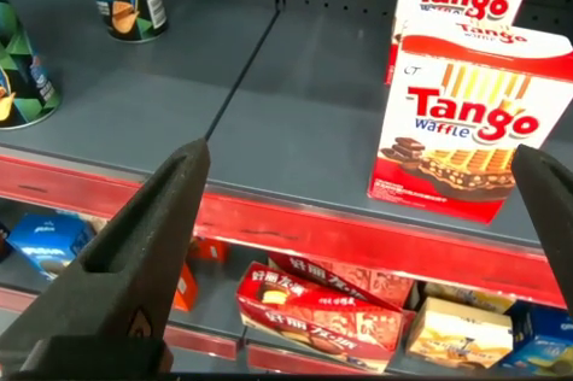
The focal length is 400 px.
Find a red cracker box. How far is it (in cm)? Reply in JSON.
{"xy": [298, 310], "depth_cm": 58.5}
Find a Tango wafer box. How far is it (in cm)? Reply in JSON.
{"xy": [486, 83], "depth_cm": 22.3}
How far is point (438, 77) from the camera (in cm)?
22.6
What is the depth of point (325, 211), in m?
0.32
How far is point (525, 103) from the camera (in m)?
0.23
